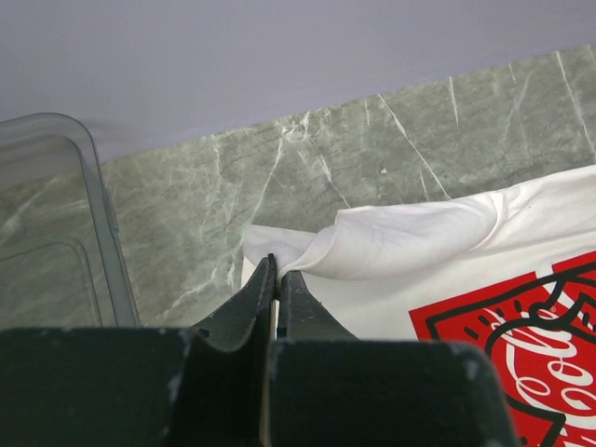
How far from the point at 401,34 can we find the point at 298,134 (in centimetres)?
13.9

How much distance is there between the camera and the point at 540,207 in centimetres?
33.0

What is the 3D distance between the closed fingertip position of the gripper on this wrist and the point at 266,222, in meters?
0.21

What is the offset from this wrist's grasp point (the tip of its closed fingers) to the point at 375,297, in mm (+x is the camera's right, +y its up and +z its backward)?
(79, -48, -187)

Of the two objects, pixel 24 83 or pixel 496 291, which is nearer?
pixel 24 83

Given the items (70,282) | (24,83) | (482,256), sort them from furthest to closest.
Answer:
(482,256), (70,282), (24,83)

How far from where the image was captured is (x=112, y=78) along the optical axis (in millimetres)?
298

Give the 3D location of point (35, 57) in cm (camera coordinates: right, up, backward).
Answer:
(-19.0, 12.3, -26.3)

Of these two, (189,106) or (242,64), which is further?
(189,106)

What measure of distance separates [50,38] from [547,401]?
0.48m

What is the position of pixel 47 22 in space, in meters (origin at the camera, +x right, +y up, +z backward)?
(-0.168, 0.137, -0.243)

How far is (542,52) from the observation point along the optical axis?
1.458 feet

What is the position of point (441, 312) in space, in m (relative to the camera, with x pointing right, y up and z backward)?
(0.133, -0.079, -0.332)

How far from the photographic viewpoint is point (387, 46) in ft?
1.18

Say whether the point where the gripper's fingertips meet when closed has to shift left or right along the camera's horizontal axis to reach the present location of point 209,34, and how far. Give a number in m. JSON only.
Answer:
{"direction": "left", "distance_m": 0.064}

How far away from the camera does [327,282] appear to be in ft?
1.11

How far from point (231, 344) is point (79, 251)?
33.0 centimetres

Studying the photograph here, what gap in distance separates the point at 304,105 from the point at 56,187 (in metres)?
0.27

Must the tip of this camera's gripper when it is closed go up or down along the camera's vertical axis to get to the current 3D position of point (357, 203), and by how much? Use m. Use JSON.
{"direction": "up", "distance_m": 0.040}

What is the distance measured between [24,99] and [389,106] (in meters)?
0.35

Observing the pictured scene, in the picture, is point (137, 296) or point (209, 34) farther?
point (137, 296)

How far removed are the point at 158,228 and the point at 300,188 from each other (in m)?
0.14

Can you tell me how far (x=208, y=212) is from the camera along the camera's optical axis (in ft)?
1.17

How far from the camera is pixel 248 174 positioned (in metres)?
0.37

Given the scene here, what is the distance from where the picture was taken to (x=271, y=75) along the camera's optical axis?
0.35m

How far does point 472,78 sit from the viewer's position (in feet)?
1.41

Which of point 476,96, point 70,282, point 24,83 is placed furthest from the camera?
point 476,96
